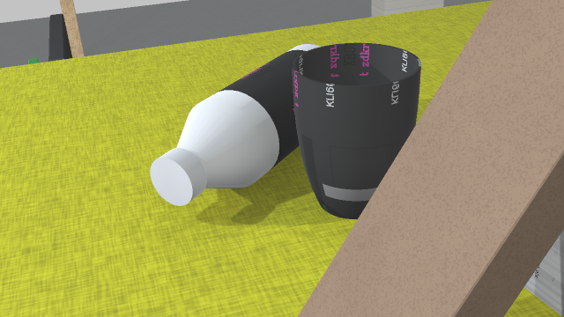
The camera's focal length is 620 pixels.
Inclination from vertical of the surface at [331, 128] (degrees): 2 degrees
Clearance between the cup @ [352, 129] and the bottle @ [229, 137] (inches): 0.6 inches
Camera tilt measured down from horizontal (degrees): 28 degrees
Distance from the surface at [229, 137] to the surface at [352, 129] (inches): 3.0 inches
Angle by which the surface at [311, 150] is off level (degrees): 83 degrees
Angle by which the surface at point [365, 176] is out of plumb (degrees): 11 degrees
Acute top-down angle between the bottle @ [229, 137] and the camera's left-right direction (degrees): 59 degrees
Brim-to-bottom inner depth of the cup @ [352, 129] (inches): 3.3 inches
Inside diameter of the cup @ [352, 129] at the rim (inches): 2.6 inches
